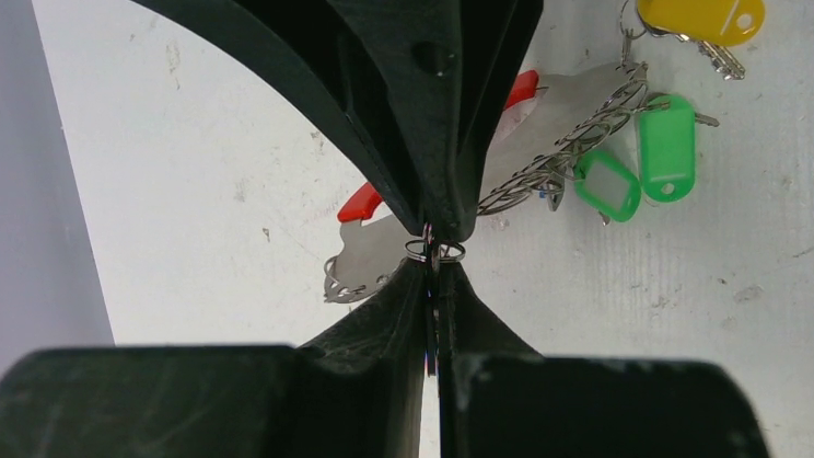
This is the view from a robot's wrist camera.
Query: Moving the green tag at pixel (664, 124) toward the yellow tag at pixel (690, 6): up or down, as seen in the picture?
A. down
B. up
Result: B
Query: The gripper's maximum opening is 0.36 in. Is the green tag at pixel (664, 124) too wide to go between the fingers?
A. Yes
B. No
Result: A
